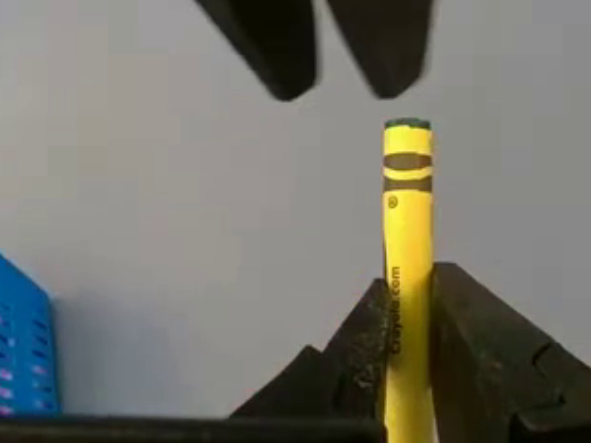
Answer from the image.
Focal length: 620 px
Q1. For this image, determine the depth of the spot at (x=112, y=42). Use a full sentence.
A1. The depth of the spot at (x=112, y=42) is 33.8 cm.

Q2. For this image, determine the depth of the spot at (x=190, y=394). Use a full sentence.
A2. The depth of the spot at (x=190, y=394) is 24.1 cm.

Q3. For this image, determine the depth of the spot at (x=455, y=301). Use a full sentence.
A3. The depth of the spot at (x=455, y=301) is 8.7 cm.

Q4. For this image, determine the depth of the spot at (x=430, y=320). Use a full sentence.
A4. The depth of the spot at (x=430, y=320) is 8.9 cm.

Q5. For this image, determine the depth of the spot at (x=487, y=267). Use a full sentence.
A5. The depth of the spot at (x=487, y=267) is 21.6 cm.

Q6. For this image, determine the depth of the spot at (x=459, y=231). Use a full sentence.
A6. The depth of the spot at (x=459, y=231) is 22.5 cm.

